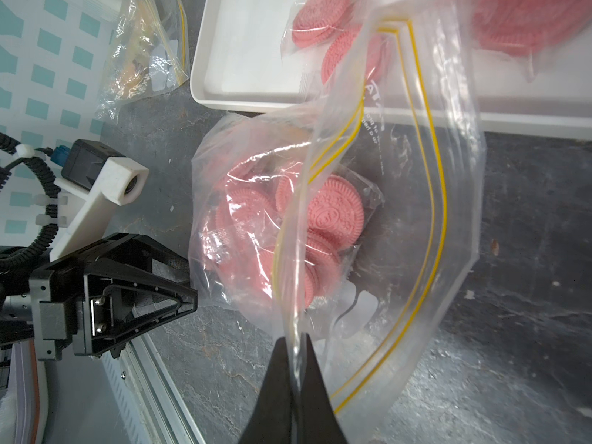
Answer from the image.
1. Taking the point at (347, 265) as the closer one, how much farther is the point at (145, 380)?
161 mm
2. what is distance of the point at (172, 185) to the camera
308 mm
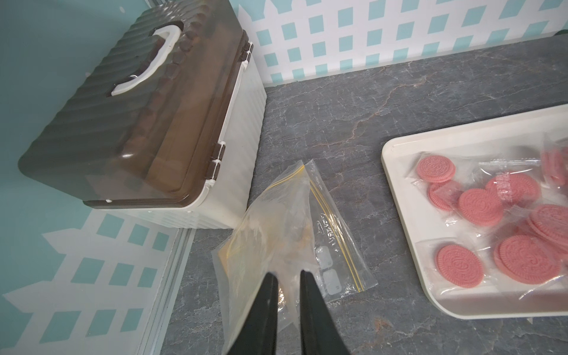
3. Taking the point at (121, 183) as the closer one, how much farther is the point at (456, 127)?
102 mm
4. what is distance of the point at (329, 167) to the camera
354 mm
